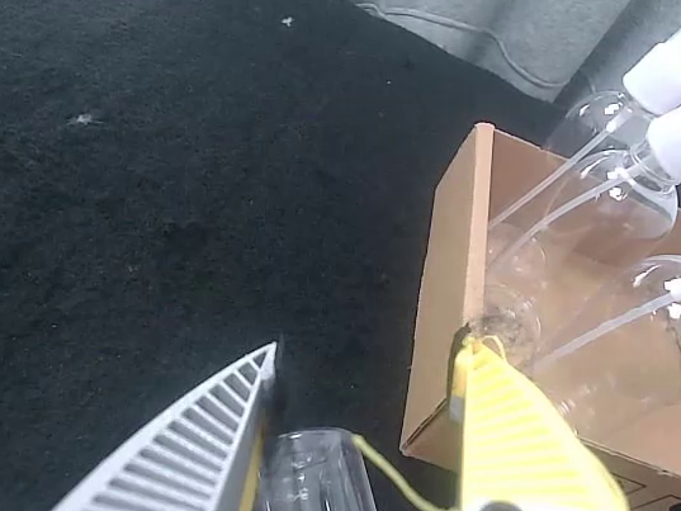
(1) Using depth, how far is the spot at pixel (283, 302) from the bottle at (312, 497)?
(A) 0.022 meters
(B) 0.104 meters
(C) 0.047 meters
(D) 0.228 meters
Solution: B
(2) Pick the nearer of the spot at pixel (214, 132) and the bottle at (312, 497).
(A) the bottle at (312, 497)
(B) the spot at pixel (214, 132)
Solution: A
(3) which one is more distant the spot at pixel (187, 411) or the spot at pixel (533, 216)
(A) the spot at pixel (187, 411)
(B) the spot at pixel (533, 216)
Solution: B
(4) Based on this photo, what's the distance between the spot at pixel (231, 446) and the spot at pixel (214, 132)?
(A) 0.239 meters
(B) 0.466 meters
Solution: A
(5) the depth at the spot at pixel (140, 259)?
(A) 0.118 meters
(B) 0.243 meters
Solution: B
(6) How far is the spot at pixel (187, 411) from the spot at pixel (364, 261)?
(A) 0.345 meters
(B) 0.188 meters
Solution: B
(7) The spot at pixel (231, 446) is it farther from camera than the spot at pixel (364, 261)?
(A) No
(B) Yes
Solution: A
(8) Estimate how far from the lens the spot at pixel (283, 302) is.
(A) 0.252 meters
(B) 0.154 meters
Solution: A
